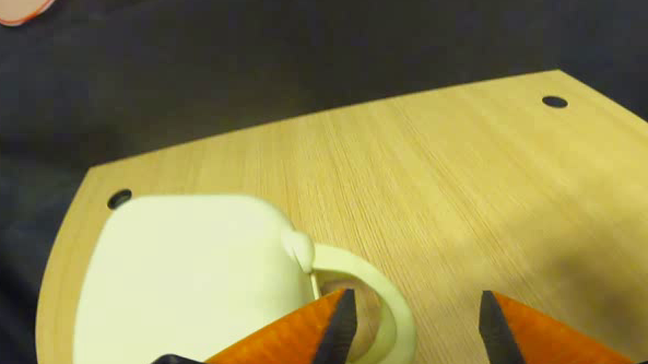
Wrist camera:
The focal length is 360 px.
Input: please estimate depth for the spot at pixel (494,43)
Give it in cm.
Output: The depth is 55.8 centimetres.
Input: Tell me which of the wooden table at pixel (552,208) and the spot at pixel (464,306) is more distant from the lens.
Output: The wooden table at pixel (552,208) sits farther back.
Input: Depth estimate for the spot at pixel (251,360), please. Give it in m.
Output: Roughly 0.097 metres from the viewpoint.
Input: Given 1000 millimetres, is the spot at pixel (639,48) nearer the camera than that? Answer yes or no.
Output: Yes
